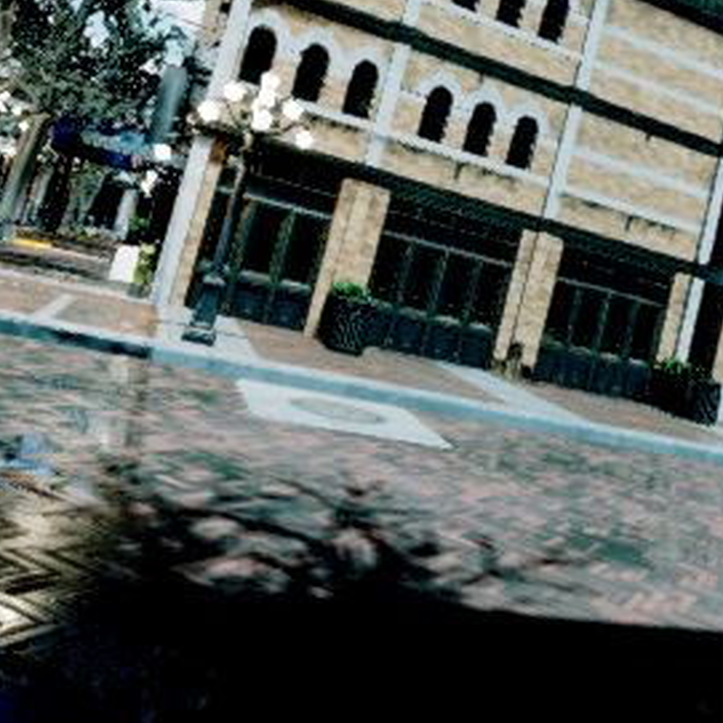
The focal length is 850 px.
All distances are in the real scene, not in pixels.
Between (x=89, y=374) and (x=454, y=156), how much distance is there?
9.98m

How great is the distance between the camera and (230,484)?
20.0ft

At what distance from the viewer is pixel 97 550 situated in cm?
453

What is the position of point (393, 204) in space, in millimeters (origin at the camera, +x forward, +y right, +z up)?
(17053, 633, 3137)

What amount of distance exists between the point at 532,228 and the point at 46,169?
5053 centimetres

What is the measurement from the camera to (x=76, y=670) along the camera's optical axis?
3.40 meters

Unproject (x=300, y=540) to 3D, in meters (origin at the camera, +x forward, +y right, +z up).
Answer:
(5.23, -0.31, -0.99)

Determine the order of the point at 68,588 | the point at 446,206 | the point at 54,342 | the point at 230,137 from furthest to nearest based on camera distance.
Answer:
the point at 446,206, the point at 230,137, the point at 54,342, the point at 68,588

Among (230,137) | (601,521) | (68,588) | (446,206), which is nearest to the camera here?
(68,588)

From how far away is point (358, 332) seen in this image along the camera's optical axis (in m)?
14.8

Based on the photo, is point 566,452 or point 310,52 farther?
point 310,52

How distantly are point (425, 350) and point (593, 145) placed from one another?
18.7 ft

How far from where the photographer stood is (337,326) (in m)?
14.9

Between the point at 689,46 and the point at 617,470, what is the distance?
1221cm

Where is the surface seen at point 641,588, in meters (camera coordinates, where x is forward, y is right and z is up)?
(5.54, 1.82, -1.47)

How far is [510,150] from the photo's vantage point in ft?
56.9

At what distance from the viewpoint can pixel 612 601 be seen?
17.0 ft

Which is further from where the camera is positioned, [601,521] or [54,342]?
[54,342]

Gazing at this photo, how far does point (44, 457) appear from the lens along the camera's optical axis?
589 cm

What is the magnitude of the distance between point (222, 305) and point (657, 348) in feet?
30.7

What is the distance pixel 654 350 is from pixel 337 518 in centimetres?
1460

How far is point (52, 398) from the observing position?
298 inches

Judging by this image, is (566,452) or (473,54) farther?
(473,54)
